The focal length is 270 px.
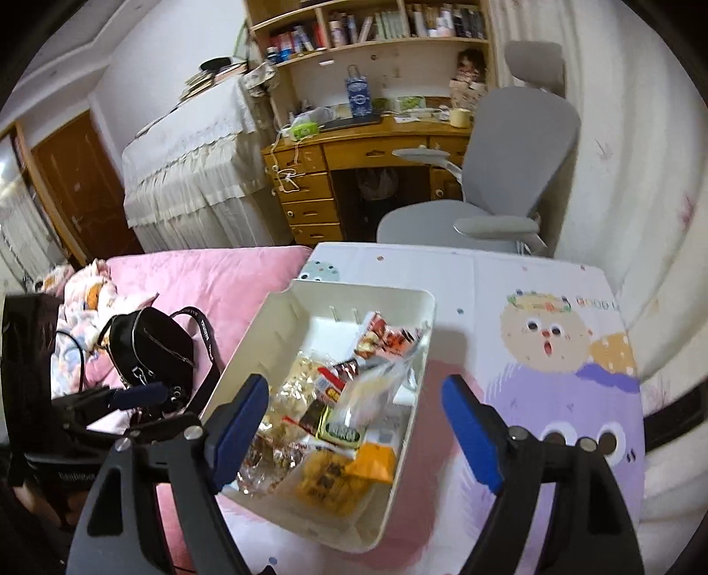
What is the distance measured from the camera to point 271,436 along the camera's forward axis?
0.958 ft

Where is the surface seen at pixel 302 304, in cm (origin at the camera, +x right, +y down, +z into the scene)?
(-9.0, 0.1, 44.9)

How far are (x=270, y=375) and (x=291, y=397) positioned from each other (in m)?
0.08

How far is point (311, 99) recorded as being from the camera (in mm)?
1351

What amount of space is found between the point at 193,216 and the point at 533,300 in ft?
6.02

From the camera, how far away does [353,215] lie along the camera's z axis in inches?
62.40

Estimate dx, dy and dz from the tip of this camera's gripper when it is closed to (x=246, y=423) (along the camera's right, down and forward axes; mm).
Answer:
(-38, 4, -49)

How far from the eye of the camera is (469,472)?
255mm

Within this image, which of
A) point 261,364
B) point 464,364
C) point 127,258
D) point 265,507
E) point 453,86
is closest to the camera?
point 265,507

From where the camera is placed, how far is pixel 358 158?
1.13 metres

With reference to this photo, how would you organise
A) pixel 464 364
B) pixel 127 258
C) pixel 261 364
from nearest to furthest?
pixel 464 364 → pixel 261 364 → pixel 127 258

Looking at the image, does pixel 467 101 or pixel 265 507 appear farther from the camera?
pixel 467 101

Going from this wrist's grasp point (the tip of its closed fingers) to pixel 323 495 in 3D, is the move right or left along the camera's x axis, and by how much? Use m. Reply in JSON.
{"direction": "left", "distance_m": 0.033}

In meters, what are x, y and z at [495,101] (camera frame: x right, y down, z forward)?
(0.473, -0.691, 0.635)

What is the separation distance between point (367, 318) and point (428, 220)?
0.68 m

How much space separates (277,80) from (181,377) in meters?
1.48

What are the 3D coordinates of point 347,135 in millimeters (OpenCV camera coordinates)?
(-41, -764, 1057)

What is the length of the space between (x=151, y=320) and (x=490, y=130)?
114.9 cm

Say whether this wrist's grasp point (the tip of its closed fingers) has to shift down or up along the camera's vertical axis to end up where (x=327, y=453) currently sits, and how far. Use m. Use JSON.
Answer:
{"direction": "down", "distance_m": 0.124}

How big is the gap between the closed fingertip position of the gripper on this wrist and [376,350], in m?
0.21

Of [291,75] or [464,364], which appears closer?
[464,364]

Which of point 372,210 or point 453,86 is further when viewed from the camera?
point 372,210

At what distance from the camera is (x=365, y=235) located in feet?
5.83

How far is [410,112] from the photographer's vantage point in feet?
3.92

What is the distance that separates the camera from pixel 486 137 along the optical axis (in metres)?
0.72

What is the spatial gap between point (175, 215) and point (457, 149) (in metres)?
1.77

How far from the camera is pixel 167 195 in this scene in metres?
1.40
